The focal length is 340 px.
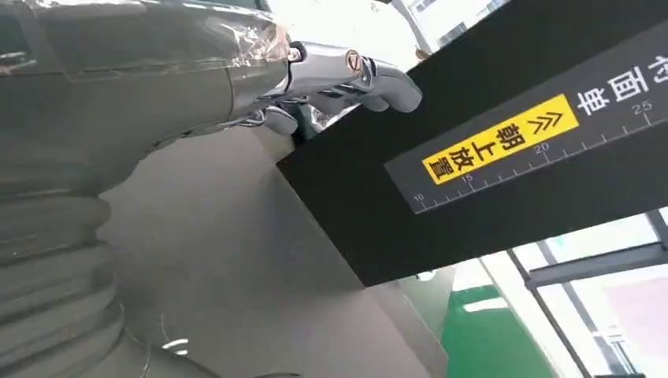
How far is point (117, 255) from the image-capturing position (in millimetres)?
195

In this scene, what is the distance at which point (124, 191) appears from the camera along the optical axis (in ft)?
0.69

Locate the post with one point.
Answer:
(488,172)

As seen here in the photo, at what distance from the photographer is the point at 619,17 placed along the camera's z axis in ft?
0.56

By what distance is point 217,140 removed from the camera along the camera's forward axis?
0.906ft

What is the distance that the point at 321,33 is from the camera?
363 mm
